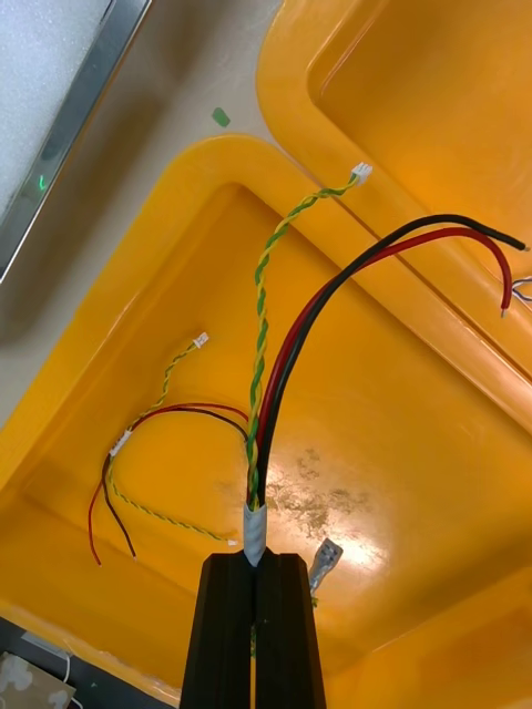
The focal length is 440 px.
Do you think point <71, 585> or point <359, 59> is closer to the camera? point <359, 59>
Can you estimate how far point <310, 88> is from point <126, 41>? approximately 2.9 inches
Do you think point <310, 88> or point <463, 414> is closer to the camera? point <310, 88>
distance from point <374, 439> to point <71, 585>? approximately 8.7 inches
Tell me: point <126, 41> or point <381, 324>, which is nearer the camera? point <126, 41>
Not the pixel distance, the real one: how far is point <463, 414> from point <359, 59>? approximately 7.3 inches
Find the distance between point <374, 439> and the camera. approximately 10.1 inches
